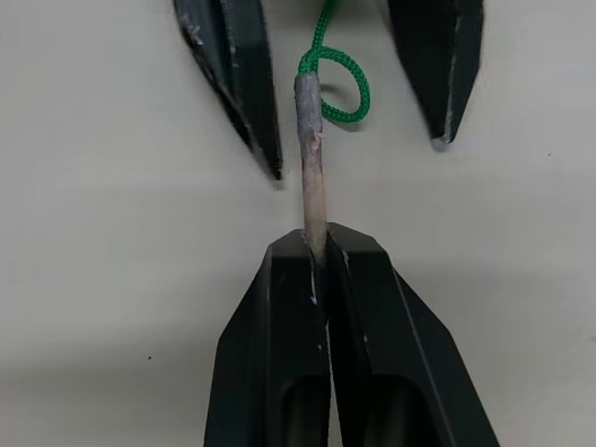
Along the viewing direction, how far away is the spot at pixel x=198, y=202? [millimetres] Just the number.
103

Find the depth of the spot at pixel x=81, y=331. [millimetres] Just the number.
94

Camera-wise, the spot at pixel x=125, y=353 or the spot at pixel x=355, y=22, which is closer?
spot at pixel x=125, y=353

